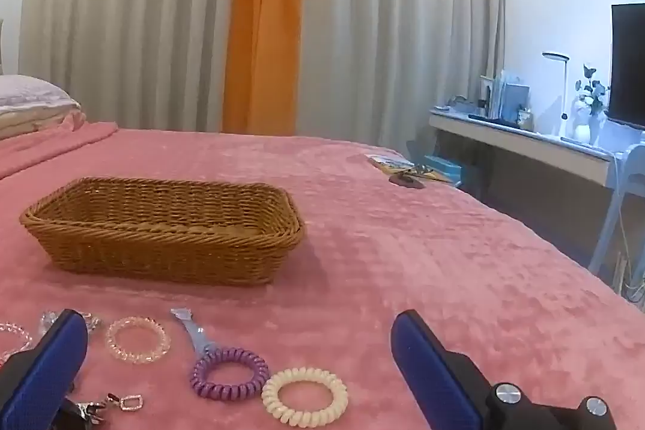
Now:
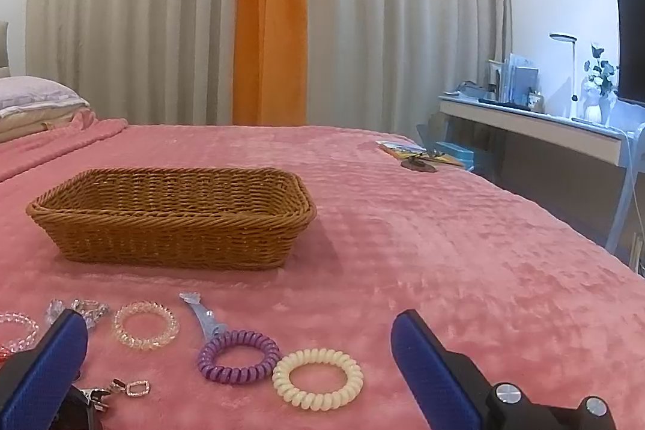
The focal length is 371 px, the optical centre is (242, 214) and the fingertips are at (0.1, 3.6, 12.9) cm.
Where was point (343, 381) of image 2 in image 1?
[330, 399]
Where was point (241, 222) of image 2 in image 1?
[232, 240]
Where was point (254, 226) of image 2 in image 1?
[245, 245]
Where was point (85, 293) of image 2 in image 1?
[77, 305]
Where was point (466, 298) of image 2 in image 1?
[450, 320]
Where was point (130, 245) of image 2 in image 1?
[121, 257]
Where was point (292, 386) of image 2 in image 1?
[281, 404]
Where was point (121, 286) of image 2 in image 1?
[113, 299]
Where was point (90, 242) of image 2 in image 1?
[82, 253]
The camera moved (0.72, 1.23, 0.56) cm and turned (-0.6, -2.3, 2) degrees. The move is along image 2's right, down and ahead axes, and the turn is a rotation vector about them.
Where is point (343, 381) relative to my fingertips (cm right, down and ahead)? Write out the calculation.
Match in image 1: (330, 399)
Lens distortion: too large to triangulate
Depth by eye: about 21.2 cm
Right of the camera: about 6.4 cm
Down from the camera: about 10.6 cm
Offset = (right, down, depth) - fingertips = (6.4, 10.6, 21.2) - (0.1, 3.6, 12.9) = (6.3, 7.0, 8.3) cm
Is that point where the fingertips would close? no
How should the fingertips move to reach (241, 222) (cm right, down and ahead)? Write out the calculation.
Match in image 1: (232, 240)
Lens distortion: small
Corrected for the turn = (232, 240) rotated by (0.6, 2.3, -2) degrees = (248, 236)
Parallax in y = 236 - 222 = 14 px
Pixels from centre = 236 - 214 = 22 px
Depth = (focal length * move down - pixels from centre * move ahead) / parallax = (371 * 1.23 - 22 * 0.56) / 14 = (456.33 - 12.32) / 14 = 444.01 / 14 = 31.7 cm
Right of the camera = (x - centre x) * depth / focal length = (241 - 242) * 31.7 / 371 = -0.1 cm
Down from the camera = (y - centre y) * depth / focal length = (222 - 214) * 31.7 / 371 = 0.7 cm
Offset = (right, down, depth) - fingertips = (-0.1, 0.7, 31.7) - (0.1, 3.6, 12.9) = (-0.2, -2.9, 18.8) cm
Is that point where the fingertips would close? no
